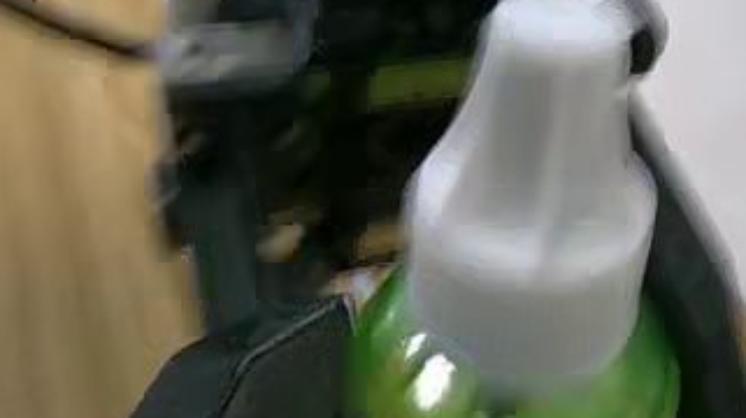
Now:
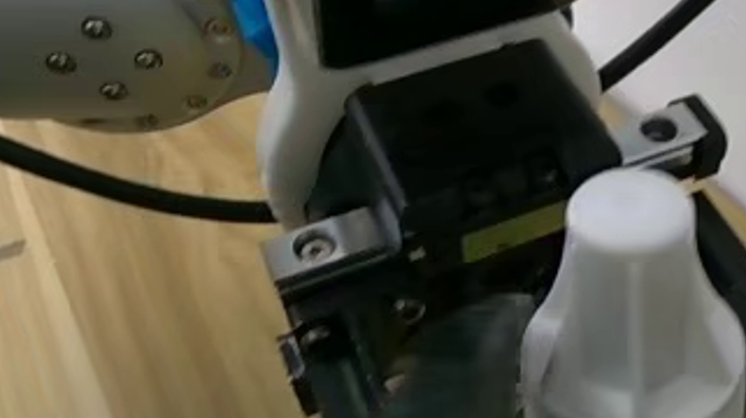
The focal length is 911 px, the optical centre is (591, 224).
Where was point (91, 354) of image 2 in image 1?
out of view
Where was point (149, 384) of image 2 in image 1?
[7, 252]
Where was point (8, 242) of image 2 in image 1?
out of view
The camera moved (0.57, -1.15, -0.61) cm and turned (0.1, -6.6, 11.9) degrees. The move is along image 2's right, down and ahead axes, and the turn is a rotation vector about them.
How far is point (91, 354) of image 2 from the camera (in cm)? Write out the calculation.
In image 1: out of view, so can't triangulate
Depth by eye ≈ 32.8 cm
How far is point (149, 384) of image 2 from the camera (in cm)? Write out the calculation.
In image 1: (7, 252)
Lens distortion: too large to triangulate
Depth by eye ≈ 31.6 cm
